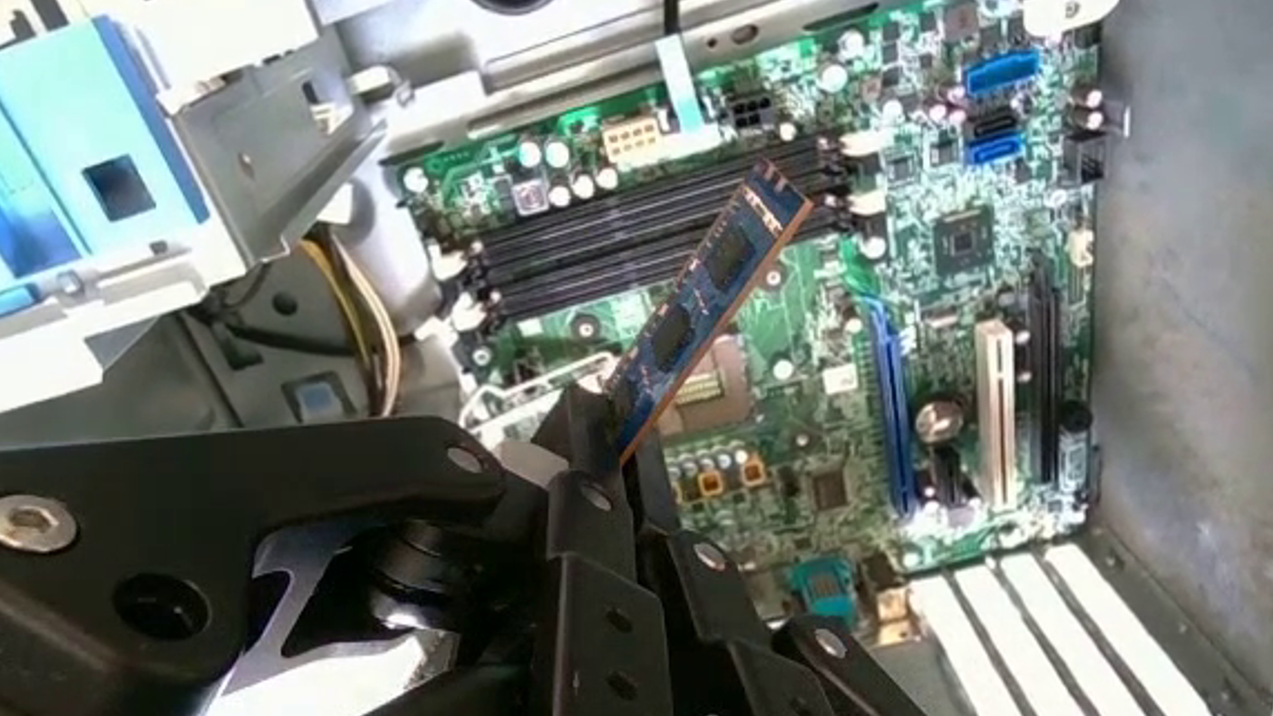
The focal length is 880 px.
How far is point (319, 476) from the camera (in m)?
0.092
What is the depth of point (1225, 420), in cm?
28.9
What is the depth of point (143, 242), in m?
0.175
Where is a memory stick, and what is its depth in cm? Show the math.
Pixel: (712, 306)
Endpoints: (613, 419), (787, 181)
Size in the image = sqrt((787 - 613)^2 + (419 - 181)^2) = 295 px
Real size: about 4.5 cm
Distance = focal length * real size / size in the image = 880 * 4.5 / 295 = 13.4 cm
